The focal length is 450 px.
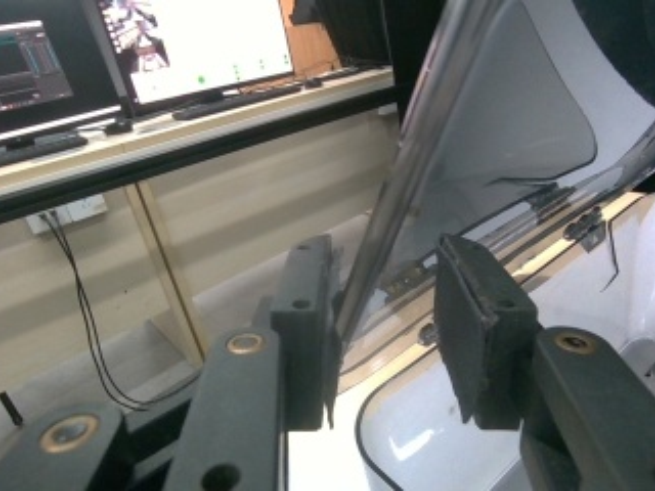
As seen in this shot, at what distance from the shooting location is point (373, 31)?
175.8cm

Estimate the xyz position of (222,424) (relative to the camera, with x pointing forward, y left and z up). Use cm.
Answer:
(5.6, 1.3, -2.2)

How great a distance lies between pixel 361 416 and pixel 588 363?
74 mm

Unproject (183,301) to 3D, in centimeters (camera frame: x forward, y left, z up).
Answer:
(136.8, 43.8, -17.2)

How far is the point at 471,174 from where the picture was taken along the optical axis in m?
0.121

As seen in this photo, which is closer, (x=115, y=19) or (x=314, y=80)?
(x=115, y=19)

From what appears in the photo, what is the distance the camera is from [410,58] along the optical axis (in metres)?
1.216

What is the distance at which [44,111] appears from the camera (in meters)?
1.322

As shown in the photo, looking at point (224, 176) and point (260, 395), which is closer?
point (260, 395)

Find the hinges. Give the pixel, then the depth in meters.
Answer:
(584,226), 0.200 meters

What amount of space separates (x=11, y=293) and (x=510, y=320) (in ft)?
4.168

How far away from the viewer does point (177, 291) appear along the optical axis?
134.2cm

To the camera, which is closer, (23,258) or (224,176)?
(23,258)

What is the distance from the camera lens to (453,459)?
18.5cm

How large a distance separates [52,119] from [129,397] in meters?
0.864

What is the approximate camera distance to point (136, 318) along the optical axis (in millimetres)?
1276

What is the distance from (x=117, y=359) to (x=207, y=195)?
2.240ft

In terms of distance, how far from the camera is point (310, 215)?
1.571 meters
